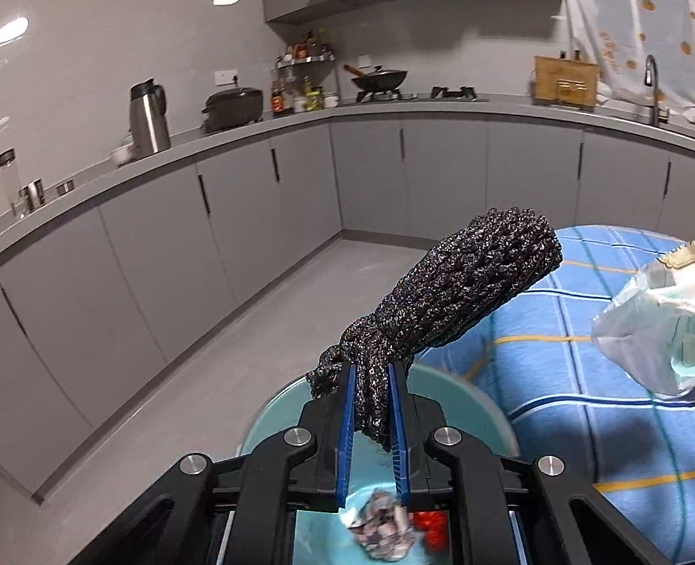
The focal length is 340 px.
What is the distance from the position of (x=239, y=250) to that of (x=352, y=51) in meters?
1.581

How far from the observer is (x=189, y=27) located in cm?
129.9

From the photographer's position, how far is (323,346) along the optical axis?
125.1cm

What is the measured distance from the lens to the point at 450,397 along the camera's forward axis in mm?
287

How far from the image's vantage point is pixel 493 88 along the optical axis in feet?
5.196

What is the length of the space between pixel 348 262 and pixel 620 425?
1631 millimetres

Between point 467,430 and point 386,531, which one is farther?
point 386,531

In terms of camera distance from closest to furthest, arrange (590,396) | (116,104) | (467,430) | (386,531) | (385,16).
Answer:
(590,396)
(467,430)
(386,531)
(116,104)
(385,16)

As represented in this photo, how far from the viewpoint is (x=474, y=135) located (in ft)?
4.323

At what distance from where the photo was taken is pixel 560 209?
1266 mm

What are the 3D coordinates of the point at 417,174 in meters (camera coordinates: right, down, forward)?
(0.336, -0.528, 1.568)

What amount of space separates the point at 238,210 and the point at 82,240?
65.4 cm

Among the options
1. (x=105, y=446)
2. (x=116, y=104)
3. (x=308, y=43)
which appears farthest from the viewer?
(x=308, y=43)

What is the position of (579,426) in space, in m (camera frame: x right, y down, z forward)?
(0.169, 0.105, 0.188)

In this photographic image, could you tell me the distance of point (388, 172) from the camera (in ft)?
5.407

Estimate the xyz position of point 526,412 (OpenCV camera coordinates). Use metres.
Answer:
(0.141, 0.104, 0.227)

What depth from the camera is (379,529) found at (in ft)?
1.060

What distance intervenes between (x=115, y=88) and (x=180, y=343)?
122.5 centimetres

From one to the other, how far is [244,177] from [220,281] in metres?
0.426

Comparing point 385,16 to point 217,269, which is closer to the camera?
point 217,269

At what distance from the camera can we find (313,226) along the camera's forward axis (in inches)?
68.76

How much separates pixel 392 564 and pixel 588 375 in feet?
1.009

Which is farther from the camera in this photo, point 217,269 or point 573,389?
point 217,269
